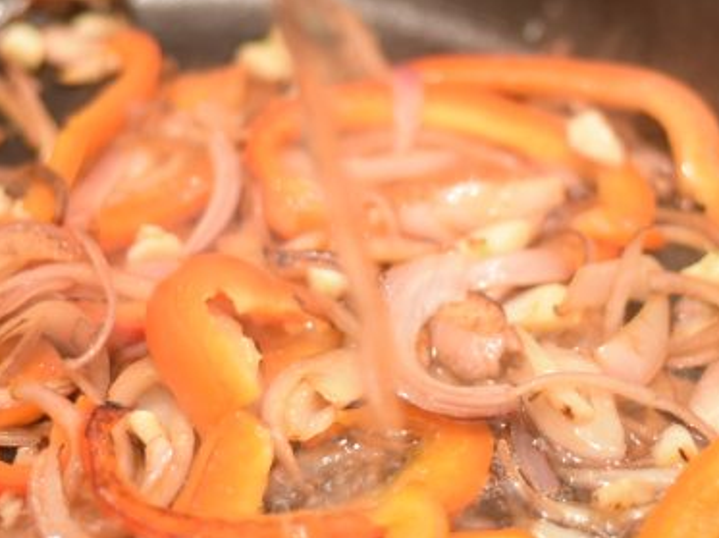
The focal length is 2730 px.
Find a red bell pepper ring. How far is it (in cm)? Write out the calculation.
Pixel: (442, 116)
Endpoints: (249, 137), (648, 180)
Size in the image = sqrt((648 - 249)**2 + (180 - 137)**2) = 401 px
Actual size ~ 7.5 cm
Distance = focal length * actual size / size in the image = 2730 * 7.5 / 401 = 51.1 cm
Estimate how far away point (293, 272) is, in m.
0.48
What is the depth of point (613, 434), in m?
0.46
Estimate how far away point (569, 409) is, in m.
0.46
